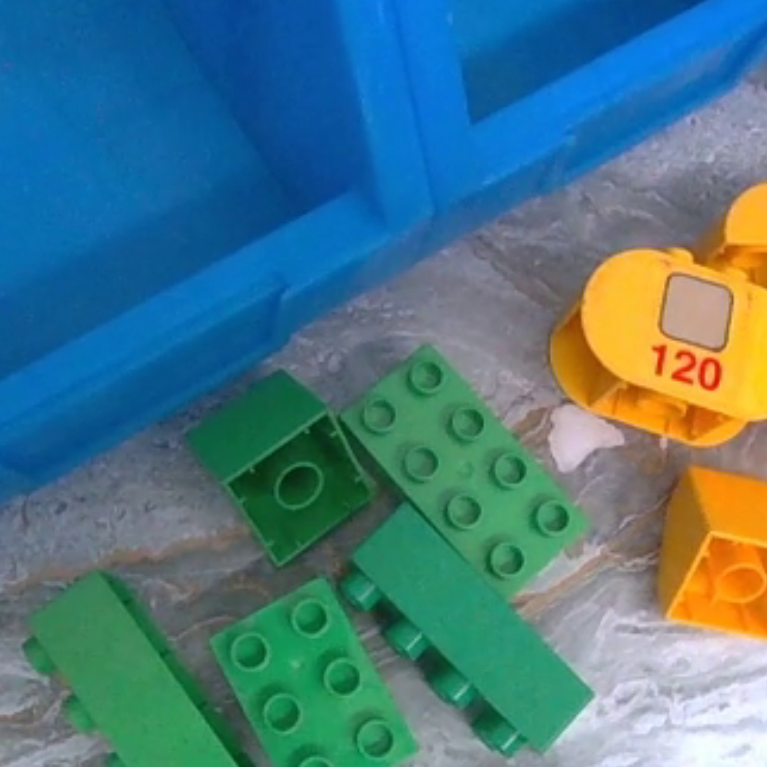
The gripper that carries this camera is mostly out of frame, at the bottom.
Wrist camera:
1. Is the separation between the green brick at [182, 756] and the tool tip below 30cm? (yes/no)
yes
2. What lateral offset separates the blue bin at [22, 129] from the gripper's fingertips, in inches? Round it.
4in to the left
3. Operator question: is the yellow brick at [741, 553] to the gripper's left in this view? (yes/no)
no
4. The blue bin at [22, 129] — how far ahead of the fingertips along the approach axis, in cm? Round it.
about 20cm
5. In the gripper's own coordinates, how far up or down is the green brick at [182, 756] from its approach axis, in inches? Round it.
3in down
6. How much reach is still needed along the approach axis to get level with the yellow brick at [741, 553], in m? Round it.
about 0.13m
